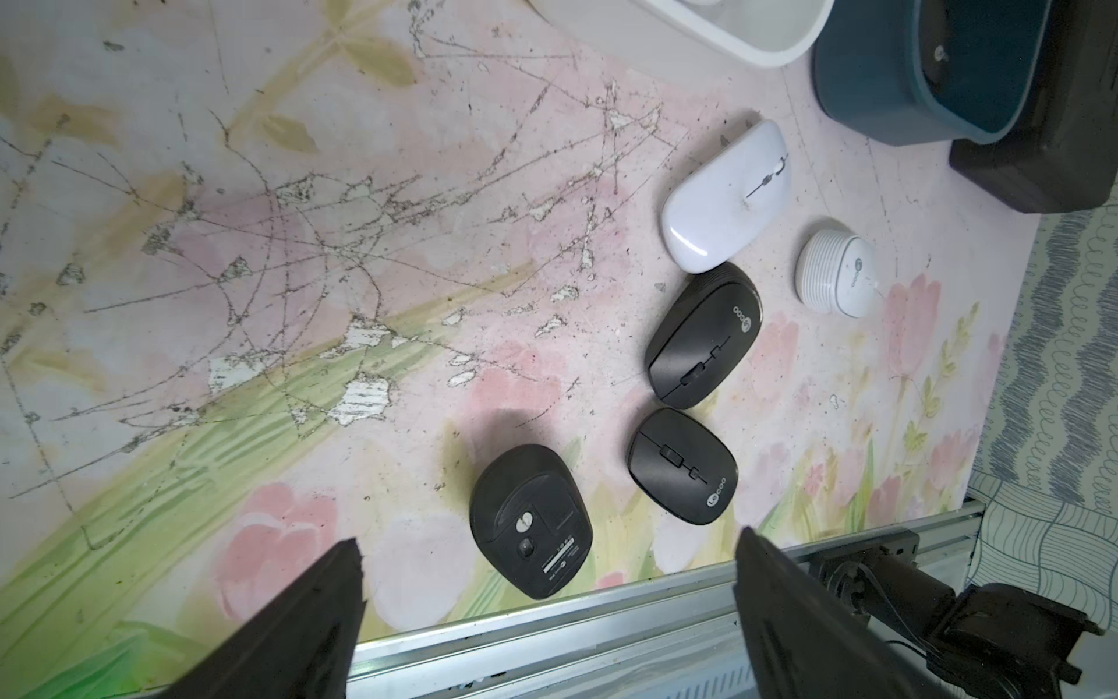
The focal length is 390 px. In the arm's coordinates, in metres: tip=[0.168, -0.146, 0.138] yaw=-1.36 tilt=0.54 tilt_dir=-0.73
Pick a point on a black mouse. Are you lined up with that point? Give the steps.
Black mouse: at (708, 331)
Spot straight below the gripper: (445, 405)
Offset right in the image ~ 0.156 m
Offset up in the image ~ 0.032 m
Image right, in the arm's axes = (cos(yaw), sin(yaw)) = (cos(-1.36), sin(-1.36)) = (0.209, -0.978)
Image up, in the arm's axes = (-sin(yaw), cos(yaw)) = (0.978, 0.209)
Move = offset right * image right + offset up * image up = 0.156 * (0.209, -0.978) + 0.032 * (0.978, 0.209) = (0.064, -0.146) m
New position = tip + move = (0.168, -0.146) + (0.064, -0.146) = (0.232, -0.292) m
Distance to move = sqrt(0.064**2 + (-0.146)**2) = 0.159 m
Lined up (within 0.02 m)? 0.159 >= 0.02, so no
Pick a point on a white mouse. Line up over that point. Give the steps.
White mouse: at (724, 205)
Spot straight below the gripper: (445, 405)
Offset right in the image ~ 0.164 m
Offset up in the image ~ 0.103 m
Image right, in the arm's axes = (cos(yaw), sin(yaw)) = (cos(-1.36), sin(-1.36)) = (0.209, -0.978)
Image up, in the arm's axes = (-sin(yaw), cos(yaw)) = (0.978, 0.209)
Move = offset right * image right + offset up * image up = 0.164 * (0.209, -0.978) + 0.103 * (0.978, 0.209) = (0.135, -0.139) m
New position = tip + move = (0.168, -0.146) + (0.135, -0.139) = (0.303, -0.285) m
Distance to move = sqrt(0.135**2 + (-0.139)**2) = 0.194 m
Already lined up (within 0.02 m)? 0.194 >= 0.02, so no
